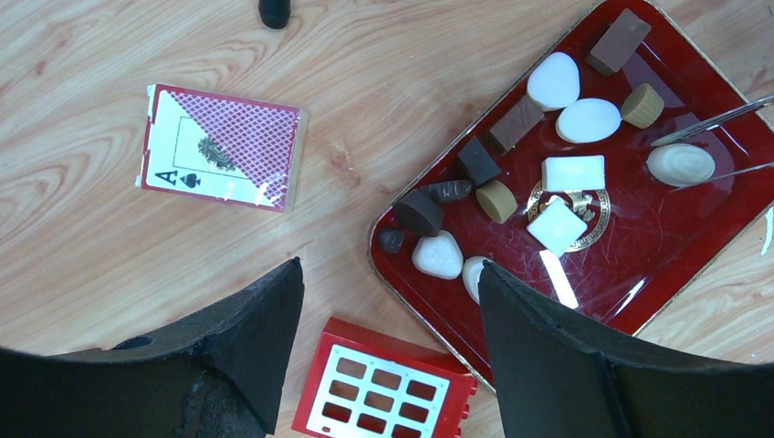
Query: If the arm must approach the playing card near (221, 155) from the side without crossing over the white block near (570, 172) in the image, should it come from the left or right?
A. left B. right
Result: A
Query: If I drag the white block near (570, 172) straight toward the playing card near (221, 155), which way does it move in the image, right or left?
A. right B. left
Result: B
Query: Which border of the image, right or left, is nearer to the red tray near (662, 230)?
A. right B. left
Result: A
